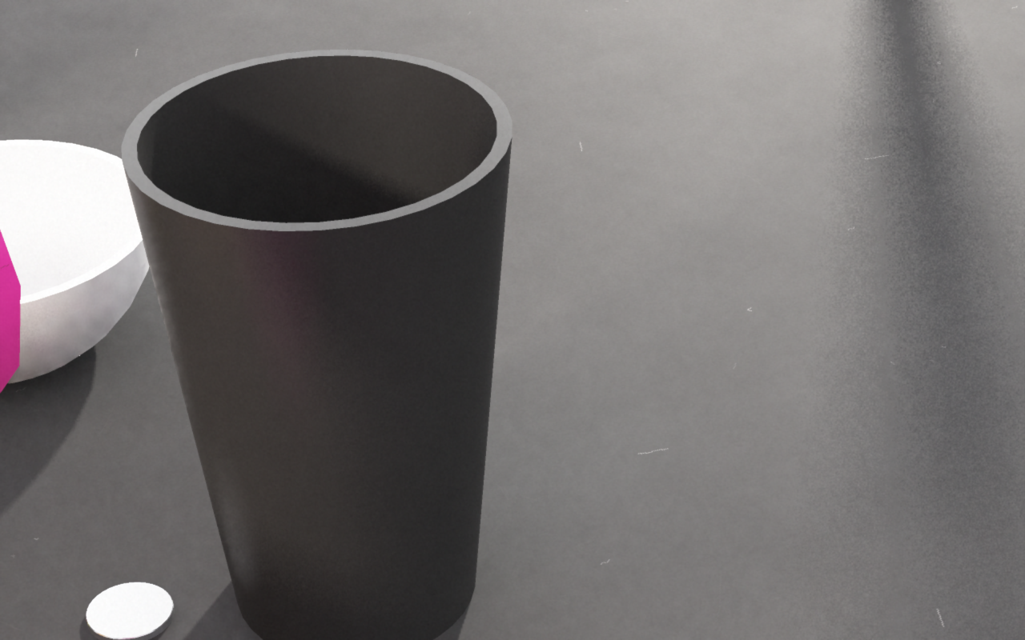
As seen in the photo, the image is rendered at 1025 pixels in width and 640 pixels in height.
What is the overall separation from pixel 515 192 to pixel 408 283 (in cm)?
23.2

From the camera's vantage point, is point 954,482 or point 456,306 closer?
point 456,306

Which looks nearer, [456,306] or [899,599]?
[456,306]

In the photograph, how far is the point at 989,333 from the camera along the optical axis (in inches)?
22.02

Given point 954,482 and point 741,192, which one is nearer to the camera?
point 954,482

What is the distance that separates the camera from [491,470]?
51.5cm

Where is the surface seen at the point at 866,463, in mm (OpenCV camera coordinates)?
(85, 34, 513)

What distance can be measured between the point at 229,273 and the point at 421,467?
0.201ft

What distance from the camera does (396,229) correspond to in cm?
39.2

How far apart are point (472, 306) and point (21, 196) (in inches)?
8.46

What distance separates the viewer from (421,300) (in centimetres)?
40.5

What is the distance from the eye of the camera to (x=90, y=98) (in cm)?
69.0

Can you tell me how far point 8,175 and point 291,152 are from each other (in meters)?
0.16

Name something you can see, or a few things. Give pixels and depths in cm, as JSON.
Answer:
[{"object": "cup", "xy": [332, 325], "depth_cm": 40.1}]

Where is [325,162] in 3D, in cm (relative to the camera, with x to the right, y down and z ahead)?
(-4.0, -3.4, 46.0)

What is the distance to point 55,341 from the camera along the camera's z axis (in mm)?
528

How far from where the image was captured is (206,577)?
0.48 m

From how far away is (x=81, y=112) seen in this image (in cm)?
68.2
